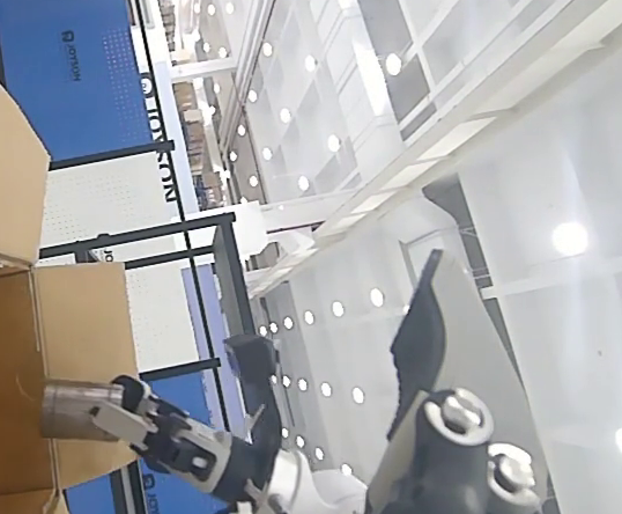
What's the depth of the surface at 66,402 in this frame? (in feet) About 1.5 ft.
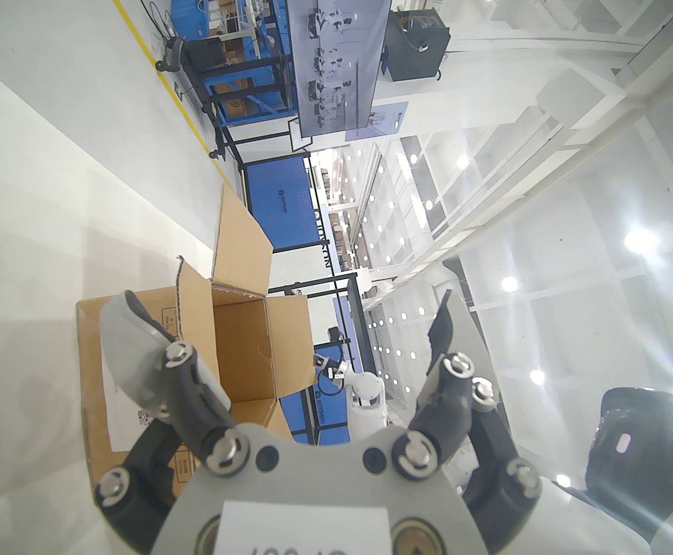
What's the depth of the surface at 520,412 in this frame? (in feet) About 13.5 ft.
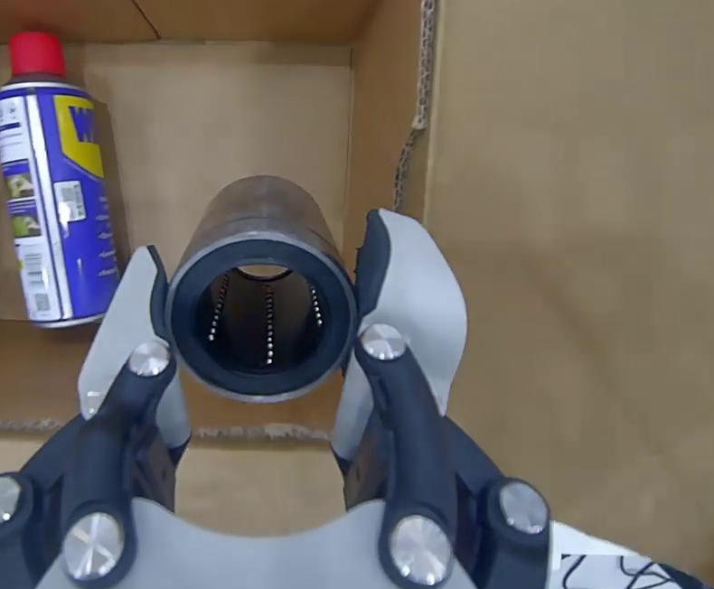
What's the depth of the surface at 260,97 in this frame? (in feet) About 1.0 ft.
